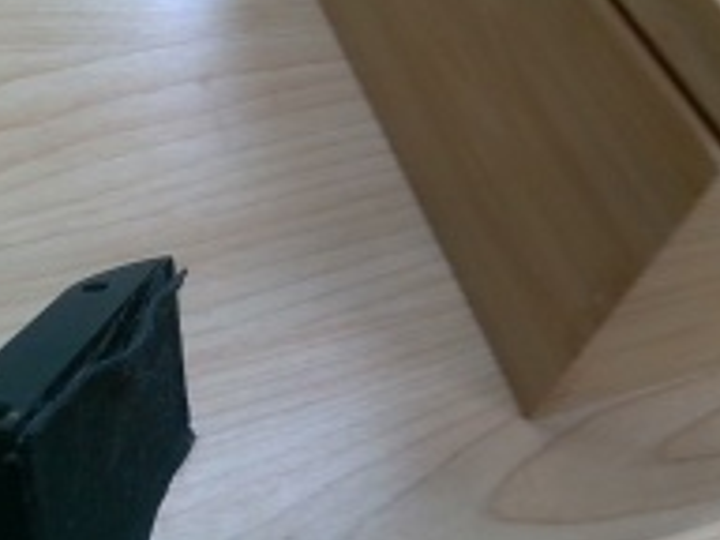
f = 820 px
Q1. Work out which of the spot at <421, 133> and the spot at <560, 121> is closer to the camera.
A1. the spot at <560, 121>

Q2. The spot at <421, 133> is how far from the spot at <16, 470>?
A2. about 127 millimeters

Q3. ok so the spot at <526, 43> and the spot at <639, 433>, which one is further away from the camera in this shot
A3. the spot at <639, 433>

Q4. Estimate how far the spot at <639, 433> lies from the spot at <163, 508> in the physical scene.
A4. about 92 millimeters

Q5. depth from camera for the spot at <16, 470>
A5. about 66 millimeters

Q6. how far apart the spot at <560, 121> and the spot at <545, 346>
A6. about 41 millimeters

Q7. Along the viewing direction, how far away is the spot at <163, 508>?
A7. about 135 millimeters

